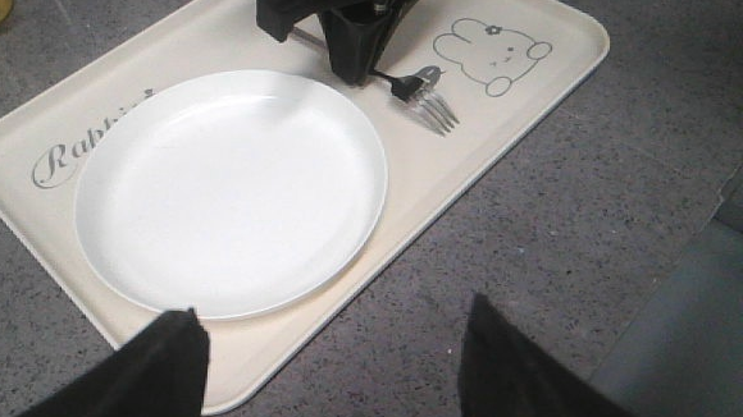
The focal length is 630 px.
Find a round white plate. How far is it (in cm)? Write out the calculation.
Location: (228, 196)
Endpoints: (77, 194), (384, 194)
Apparent span = 384 - 77 = 307 px
Physical span ≈ 18.1 cm
Depth = focal length · physical span / apparent span = 630 · 18.1 / 307 = 37.1 cm
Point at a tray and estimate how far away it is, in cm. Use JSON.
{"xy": [514, 49], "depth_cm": 44.4}
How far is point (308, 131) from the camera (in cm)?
40.6
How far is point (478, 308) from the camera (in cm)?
11.8
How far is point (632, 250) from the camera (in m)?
0.348
